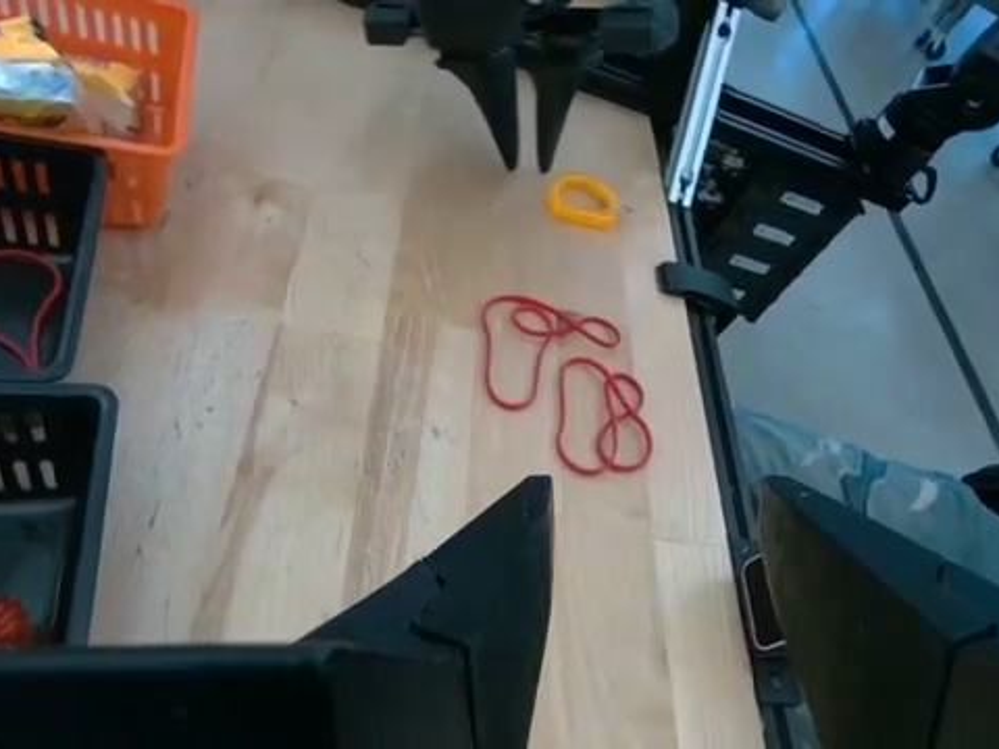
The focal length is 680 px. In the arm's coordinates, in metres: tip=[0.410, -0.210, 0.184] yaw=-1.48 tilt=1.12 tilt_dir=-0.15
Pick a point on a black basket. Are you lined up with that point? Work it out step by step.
Black basket: at (11, 190)
Spot straight below the gripper: (396, 747)
Offset right in the image ≈ -0.190 m
Offset up in the image ≈ 0.169 m
Image right, in the arm's axes = (cos(yaw), sin(yaw)) = (cos(-1.48), sin(-1.48)) = (0.091, -0.996)
Image up, in the arm's axes = (-sin(yaw), cos(yaw)) = (0.996, 0.091)
Move = offset right · image right + offset up · image up = -0.190 · (0.091, -0.996) + 0.169 · (0.996, 0.091) = (0.151, 0.205) m
Goal = tip + move = (0.410, -0.210) + (0.151, 0.205) = (0.561, -0.005) m
Length of the move = √(0.151² + 0.205²) = 0.255 m
Lined up (within 0.02 m)? 0.255 ≥ 0.02, so no
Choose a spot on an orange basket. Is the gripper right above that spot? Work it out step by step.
Orange basket: at (132, 32)
Spot straight below the gripper: (396, 747)
Offset right in the image ≈ -0.194 m
Offset up in the image ≈ 0.283 m
Image right, in the arm's axes = (cos(yaw), sin(yaw)) = (cos(-1.48), sin(-1.48)) = (0.091, -0.996)
Image up, in the arm's axes = (-sin(yaw), cos(yaw)) = (0.996, 0.091)
Move = offset right · image right + offset up · image up = -0.194 · (0.091, -0.996) + 0.283 · (0.996, 0.091) = (0.264, 0.219) m
Goal = tip + move = (0.410, -0.210) + (0.264, 0.219) = (0.674, 0.009) m
Length of the move = √(0.264² + 0.219²) = 0.343 m
Lined up (within 0.02 m)? 0.343 ≥ 0.02, so no
